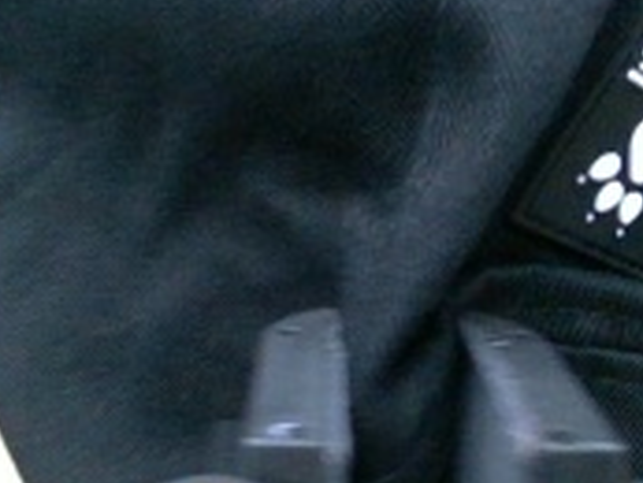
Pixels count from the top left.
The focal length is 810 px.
[request] Guess how far pixel (555, 425) is from the lens. (Unit: millimeters) Reply in plain English.
[reply] Roughly 72 mm from the viewpoint.
[request] Depth of pixel (336, 299) from the viewer in millimeters? Reply in plain English.
[reply] That's 99 mm.
[request] i need the depth for pixel (243, 102)
(Unit: millimeters) Reply in plain English.
[reply] Close to 97 mm.
[request] Depth of pixel (503, 339) from the viewer in millimeters? Reply in plain English.
[reply] Somewhere near 91 mm.
[request] What's the range from the camera to pixel (492, 343) in millimeters? Reply in plain English.
[reply] It's about 90 mm away.
[request] Could you work out the distance between pixel (213, 169) and pixel (492, 343) in millimeters? Reply in plain English.
[reply] I'd say 40 mm.
